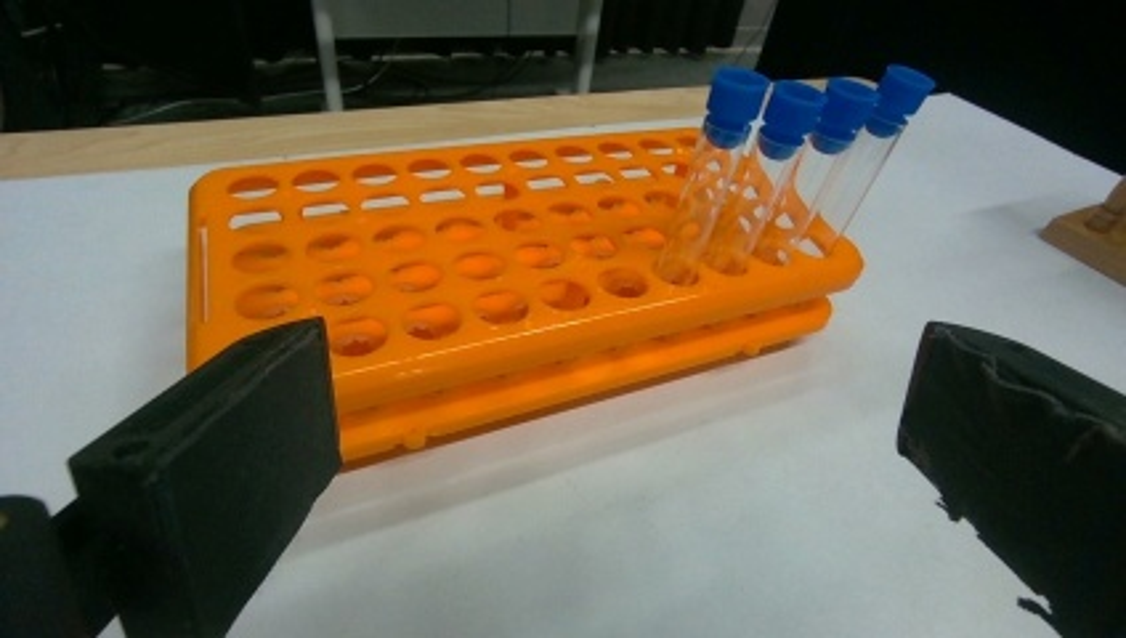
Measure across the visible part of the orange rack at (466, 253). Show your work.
Physical size ~ 24.0 cm
Opposite edges: (188, 323), (860, 263)
Size in pixels = sqrt((860 - 188)**2 + (323 - 263)**2) = 675 px
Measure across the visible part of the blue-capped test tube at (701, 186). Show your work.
Physical size ~ 7.5 cm
Opposite edges: (666, 281), (746, 70)
Size in pixels = sqrt((746 - 666)**2 + (281 - 70)**2) = 226 px
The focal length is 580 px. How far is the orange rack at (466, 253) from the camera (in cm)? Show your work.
Depth = focal length * physical size / size in pixels = 580 * 24.0 / 675 = 20.6 cm
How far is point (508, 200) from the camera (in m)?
0.232
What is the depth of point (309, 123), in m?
0.398
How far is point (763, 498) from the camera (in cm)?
20.2
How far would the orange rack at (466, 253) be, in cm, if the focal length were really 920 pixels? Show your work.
Depth = focal length * physical size / size in pixels = 920 * 24.0 / 675 = 32.7 cm
